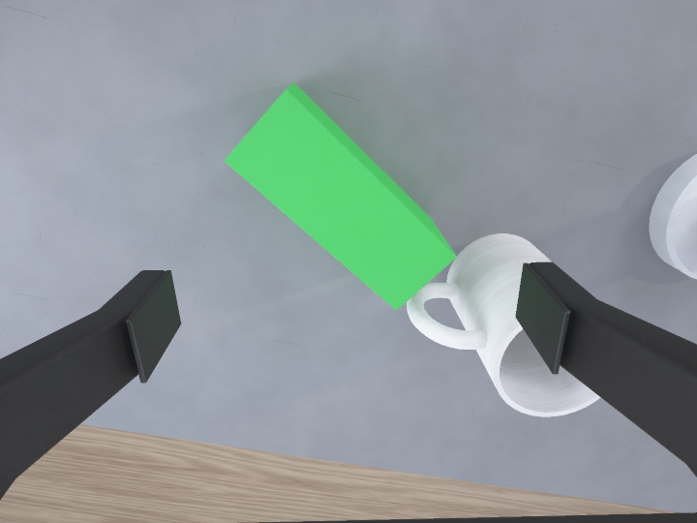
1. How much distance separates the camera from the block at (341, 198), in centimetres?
23cm
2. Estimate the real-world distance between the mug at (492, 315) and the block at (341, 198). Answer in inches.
4in
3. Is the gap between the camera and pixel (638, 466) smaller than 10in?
no
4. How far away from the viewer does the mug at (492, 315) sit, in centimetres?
25cm
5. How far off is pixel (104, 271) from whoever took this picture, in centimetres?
30cm
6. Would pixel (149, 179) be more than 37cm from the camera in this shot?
no
